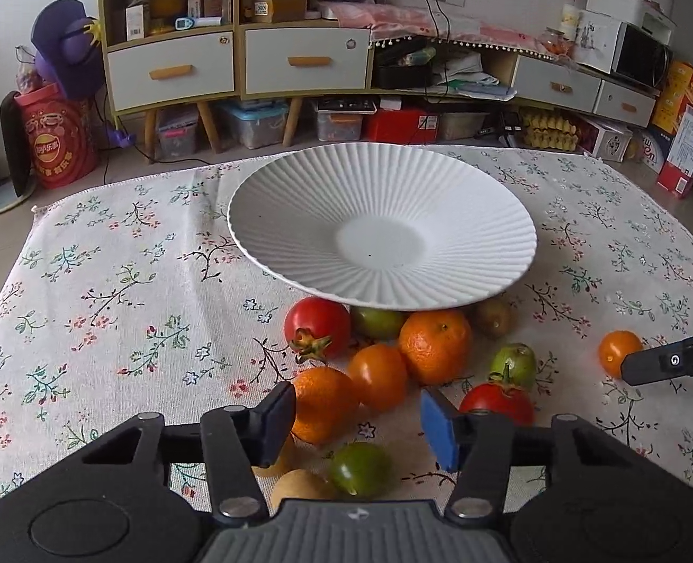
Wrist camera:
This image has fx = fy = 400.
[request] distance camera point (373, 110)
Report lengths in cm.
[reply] 113.6
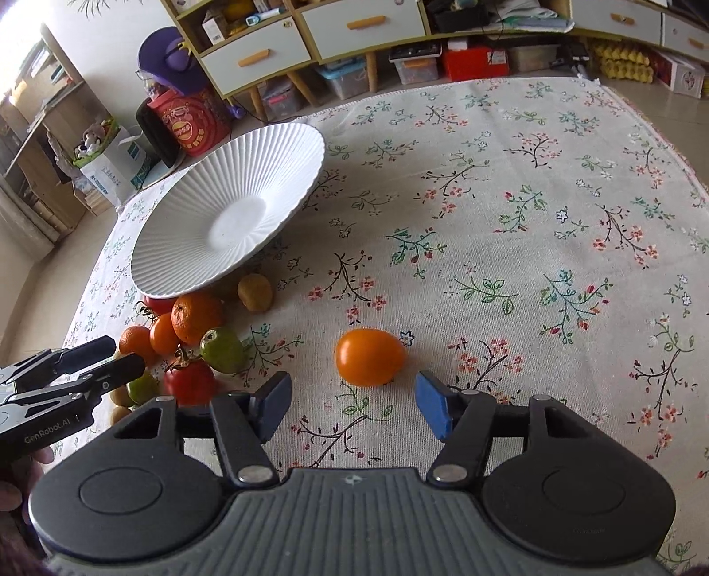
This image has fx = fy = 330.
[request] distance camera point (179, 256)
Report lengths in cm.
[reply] 26.8
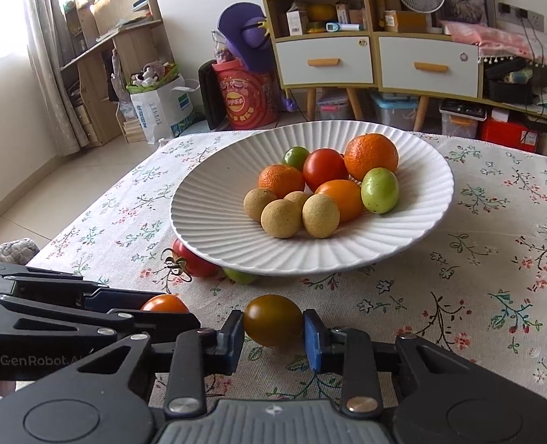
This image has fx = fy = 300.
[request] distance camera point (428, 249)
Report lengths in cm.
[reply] 19.0
